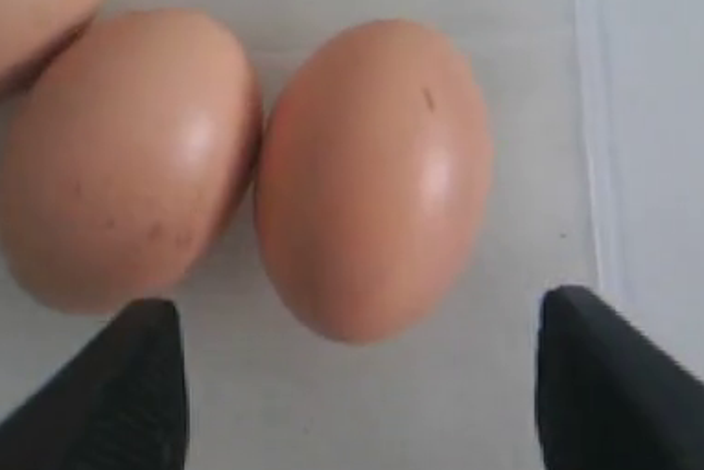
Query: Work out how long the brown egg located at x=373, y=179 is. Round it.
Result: approximately 2 inches
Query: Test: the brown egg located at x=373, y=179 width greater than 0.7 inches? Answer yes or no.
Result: yes
